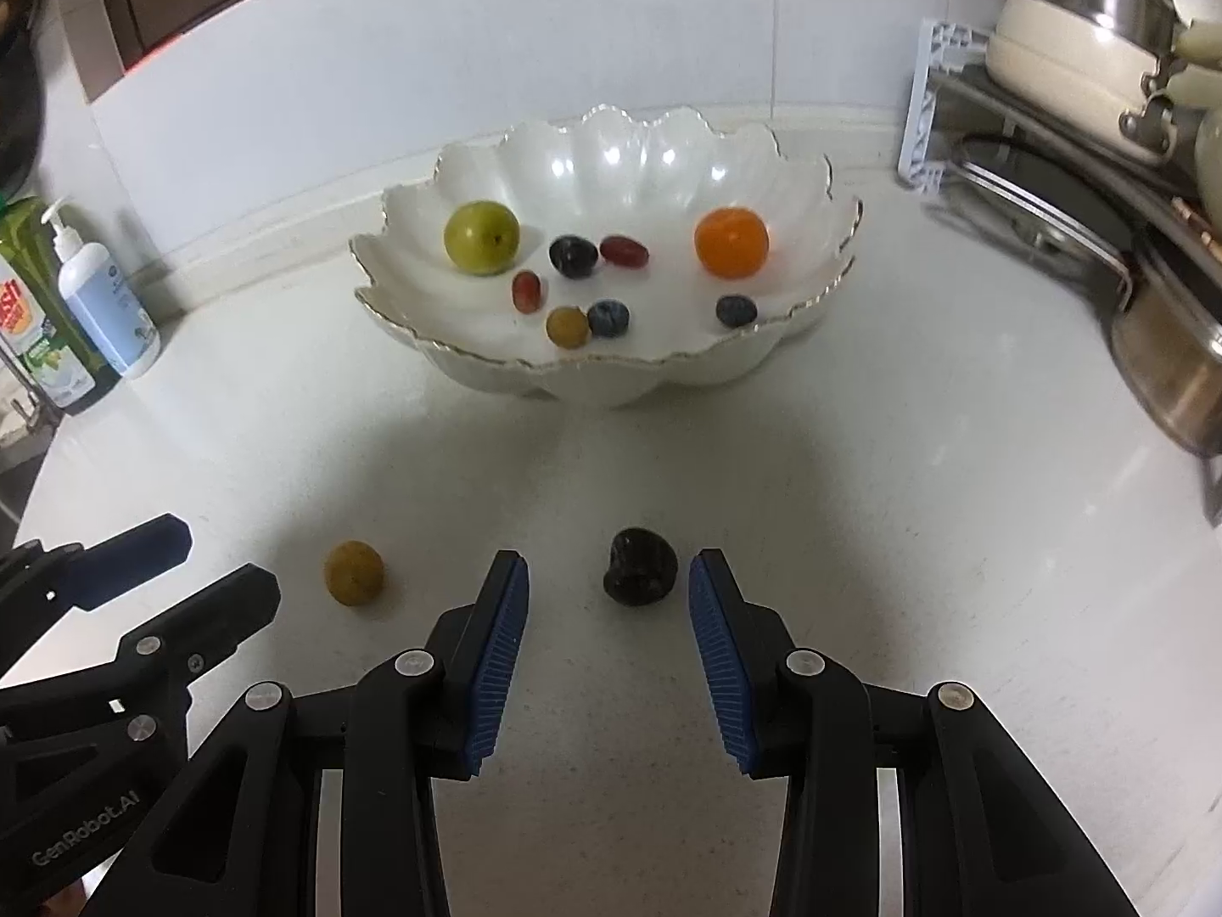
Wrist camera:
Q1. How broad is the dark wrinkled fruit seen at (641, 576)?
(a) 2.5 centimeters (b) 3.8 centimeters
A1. (a) 2.5 centimeters

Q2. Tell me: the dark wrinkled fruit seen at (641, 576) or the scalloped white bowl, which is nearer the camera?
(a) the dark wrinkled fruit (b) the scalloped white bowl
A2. (a) the dark wrinkled fruit

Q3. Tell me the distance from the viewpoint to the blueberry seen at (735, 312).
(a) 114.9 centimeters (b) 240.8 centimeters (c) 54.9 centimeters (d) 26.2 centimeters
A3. (d) 26.2 centimeters

